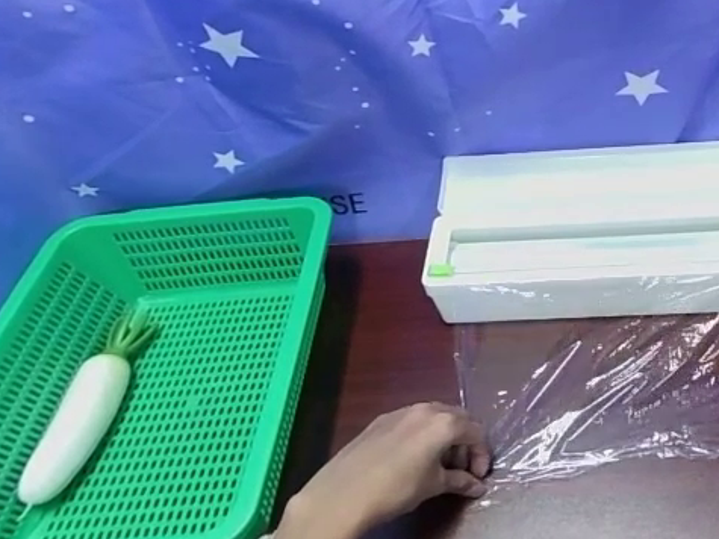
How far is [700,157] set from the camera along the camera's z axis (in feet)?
2.008

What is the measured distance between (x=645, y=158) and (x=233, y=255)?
419mm

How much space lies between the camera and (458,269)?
2.059ft

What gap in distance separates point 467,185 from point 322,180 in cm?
14.7

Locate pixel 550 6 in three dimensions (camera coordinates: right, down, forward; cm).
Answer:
(13.8, -22.1, 50.4)

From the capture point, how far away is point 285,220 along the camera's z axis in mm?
725

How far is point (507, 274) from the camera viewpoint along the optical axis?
0.606 metres

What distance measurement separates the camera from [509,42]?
54.0cm

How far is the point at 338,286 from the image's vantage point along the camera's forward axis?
29.85 inches

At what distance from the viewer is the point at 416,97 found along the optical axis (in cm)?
61.8

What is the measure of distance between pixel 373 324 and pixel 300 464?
0.158 meters

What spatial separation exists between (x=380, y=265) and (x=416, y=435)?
11.21 inches

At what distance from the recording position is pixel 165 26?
61.2 centimetres

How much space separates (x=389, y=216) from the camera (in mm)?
771

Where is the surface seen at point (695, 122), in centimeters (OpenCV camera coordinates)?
(30.9, -15.3, 60.4)

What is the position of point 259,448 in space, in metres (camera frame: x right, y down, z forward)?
(-0.063, 0.134, 0.536)
